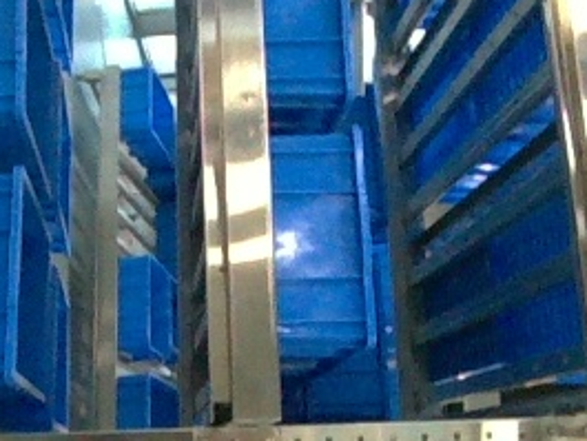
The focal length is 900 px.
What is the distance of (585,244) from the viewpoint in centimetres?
139.1

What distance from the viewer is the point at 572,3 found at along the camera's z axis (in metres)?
1.51

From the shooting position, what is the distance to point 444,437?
1418 millimetres

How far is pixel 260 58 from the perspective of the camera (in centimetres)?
147.2

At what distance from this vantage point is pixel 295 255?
140.9cm

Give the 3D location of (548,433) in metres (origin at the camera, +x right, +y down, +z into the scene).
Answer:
(0.394, 0.334, 1.416)

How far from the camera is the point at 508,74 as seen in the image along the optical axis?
1.82m

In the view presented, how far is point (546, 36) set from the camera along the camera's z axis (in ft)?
5.03

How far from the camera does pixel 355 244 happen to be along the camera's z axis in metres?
1.42

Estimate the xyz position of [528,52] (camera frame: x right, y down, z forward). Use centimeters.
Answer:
(42.6, -30.7, 172.7)

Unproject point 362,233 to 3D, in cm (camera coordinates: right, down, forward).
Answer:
(9.5, 2.1, 129.0)

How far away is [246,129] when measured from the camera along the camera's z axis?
4.693 ft
